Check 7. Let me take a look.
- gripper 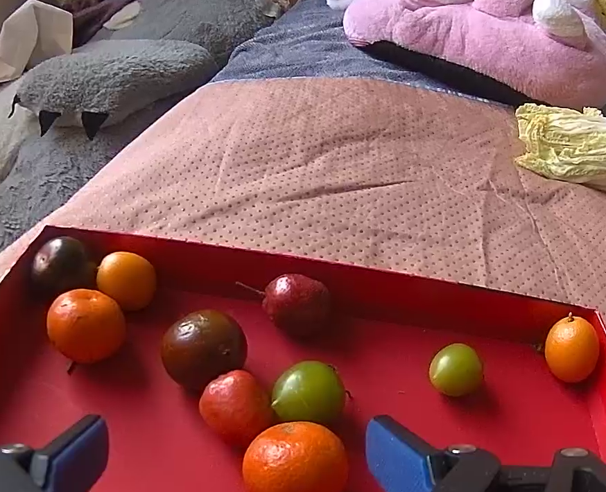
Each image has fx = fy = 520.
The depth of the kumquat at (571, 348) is 25.8 centimeters.
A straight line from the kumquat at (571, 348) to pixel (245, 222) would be 22.1 centimeters long.
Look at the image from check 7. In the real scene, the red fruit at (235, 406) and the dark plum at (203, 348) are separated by 3.2 centimeters, point to point.
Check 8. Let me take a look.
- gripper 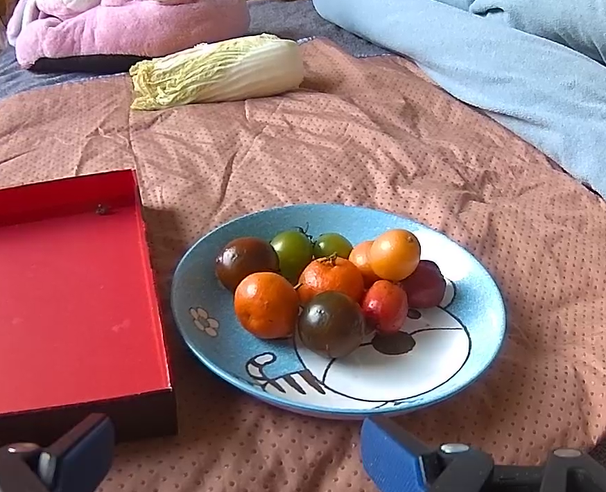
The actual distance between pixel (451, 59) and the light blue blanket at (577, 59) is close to 16.6 centimeters.
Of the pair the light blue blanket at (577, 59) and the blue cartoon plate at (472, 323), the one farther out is the light blue blanket.
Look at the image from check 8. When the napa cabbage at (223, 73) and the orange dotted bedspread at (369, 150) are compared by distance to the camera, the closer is the orange dotted bedspread.
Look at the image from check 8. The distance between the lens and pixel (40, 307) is 30.6 centimeters.
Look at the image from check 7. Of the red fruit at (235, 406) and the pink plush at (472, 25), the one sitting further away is the pink plush.
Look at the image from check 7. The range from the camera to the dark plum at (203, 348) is 22.3 centimeters.
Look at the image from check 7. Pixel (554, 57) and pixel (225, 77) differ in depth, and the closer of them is pixel (554, 57).
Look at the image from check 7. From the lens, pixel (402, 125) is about 48.7 centimeters away.
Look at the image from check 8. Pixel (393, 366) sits 29.5 centimeters from the camera.
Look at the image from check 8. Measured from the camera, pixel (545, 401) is 26.8 centimeters away.
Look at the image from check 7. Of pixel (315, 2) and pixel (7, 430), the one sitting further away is pixel (315, 2).
